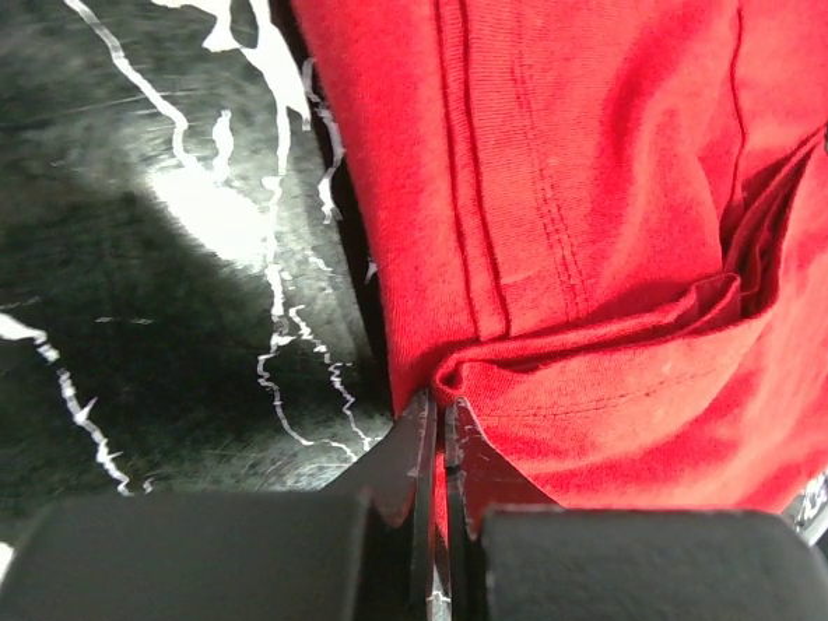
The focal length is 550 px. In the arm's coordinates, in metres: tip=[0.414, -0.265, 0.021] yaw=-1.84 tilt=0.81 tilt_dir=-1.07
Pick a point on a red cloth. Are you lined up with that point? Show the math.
Red cloth: pixel (607, 206)
Going straight down, the gripper lands at: (425, 400)
Offset right in the image ≈ 0.050 m
Offset up in the image ≈ 0.053 m
Image right, in the arm's axes = (cos(yaw), sin(yaw)) = (cos(-1.84), sin(-1.84)) = (-0.266, -0.964)
Image up, in the arm's axes = (-sin(yaw), cos(yaw)) = (0.964, -0.266)
Move = offset right · image right + offset up · image up = 0.050 · (-0.266, -0.964) + 0.053 · (0.964, -0.266) = (0.038, -0.062) m
New position = tip + move = (0.414, -0.265) + (0.038, -0.062) = (0.452, -0.327) m
Length of the move = √(0.038² + (-0.062)²) = 0.073 m
Lined up (within 0.02 m)? 0.073 ≥ 0.02, so no
